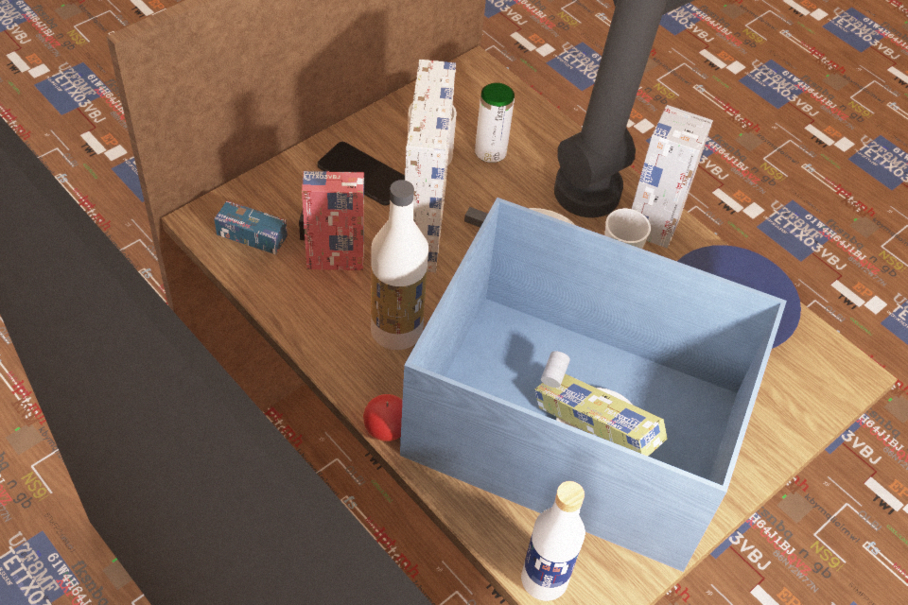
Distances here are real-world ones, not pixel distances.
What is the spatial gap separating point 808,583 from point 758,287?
0.79 meters

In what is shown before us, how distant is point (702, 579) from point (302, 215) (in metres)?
1.10

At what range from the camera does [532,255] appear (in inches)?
62.73

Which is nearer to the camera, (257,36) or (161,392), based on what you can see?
(161,392)

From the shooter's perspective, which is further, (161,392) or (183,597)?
(183,597)

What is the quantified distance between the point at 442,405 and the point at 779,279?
25.10 inches

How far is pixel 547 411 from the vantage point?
1573mm

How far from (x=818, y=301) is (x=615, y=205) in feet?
3.43

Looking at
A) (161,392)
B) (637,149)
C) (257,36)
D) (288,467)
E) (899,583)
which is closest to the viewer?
(288,467)

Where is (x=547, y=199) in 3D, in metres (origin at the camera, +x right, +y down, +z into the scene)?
(0.150, -0.165, 1.842)

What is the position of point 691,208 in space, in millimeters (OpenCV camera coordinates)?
(586, -232, 2823)

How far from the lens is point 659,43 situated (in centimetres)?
318.7

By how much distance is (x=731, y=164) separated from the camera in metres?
2.92

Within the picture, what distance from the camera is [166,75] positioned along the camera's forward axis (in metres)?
1.59

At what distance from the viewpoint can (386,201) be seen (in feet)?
5.93

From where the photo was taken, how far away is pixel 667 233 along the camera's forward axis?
177.1 cm

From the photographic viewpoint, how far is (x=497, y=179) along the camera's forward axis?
186.2 cm
